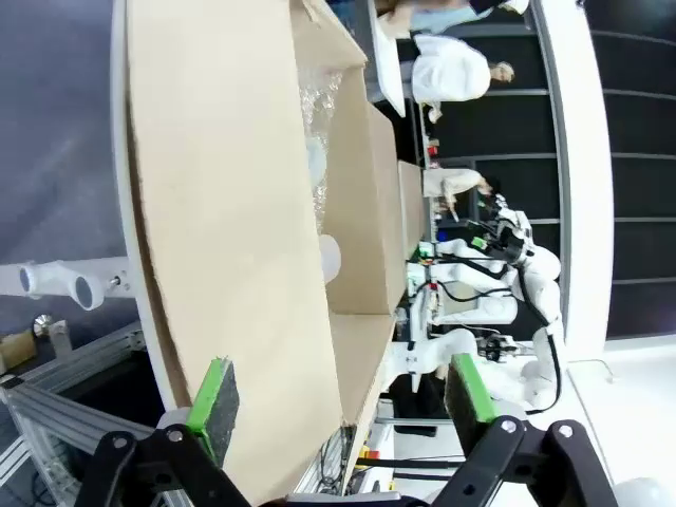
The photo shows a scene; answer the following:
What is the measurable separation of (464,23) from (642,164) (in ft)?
10.23

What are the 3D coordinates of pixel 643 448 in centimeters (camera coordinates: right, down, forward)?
(312.3, 192.8, 263.2)

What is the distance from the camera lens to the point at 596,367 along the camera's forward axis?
430.6cm

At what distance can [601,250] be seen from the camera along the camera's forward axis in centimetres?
433.0

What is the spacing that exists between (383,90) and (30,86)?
1099mm

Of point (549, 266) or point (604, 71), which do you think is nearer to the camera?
point (549, 266)

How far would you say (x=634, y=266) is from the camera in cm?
428.2

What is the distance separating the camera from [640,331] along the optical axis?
4.43 m

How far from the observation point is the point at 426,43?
10.253 feet

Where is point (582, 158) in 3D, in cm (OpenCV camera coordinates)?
(317.0, -129.8, 413.4)

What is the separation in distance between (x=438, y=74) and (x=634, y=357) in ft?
15.43

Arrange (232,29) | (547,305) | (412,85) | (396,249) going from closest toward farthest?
1. (232,29)
2. (547,305)
3. (396,249)
4. (412,85)

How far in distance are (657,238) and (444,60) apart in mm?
4017

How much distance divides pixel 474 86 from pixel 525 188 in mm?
2177

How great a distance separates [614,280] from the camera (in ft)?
14.54

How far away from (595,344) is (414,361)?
4921mm

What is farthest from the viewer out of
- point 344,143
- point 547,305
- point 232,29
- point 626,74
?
point 626,74

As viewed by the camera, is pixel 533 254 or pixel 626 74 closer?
pixel 533 254

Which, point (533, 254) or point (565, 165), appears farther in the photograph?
point (565, 165)

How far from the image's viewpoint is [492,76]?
3117 mm

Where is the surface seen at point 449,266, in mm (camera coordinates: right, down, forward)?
(736, 49, 2447)

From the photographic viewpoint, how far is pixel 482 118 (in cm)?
462.2

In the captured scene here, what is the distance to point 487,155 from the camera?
4.73 metres
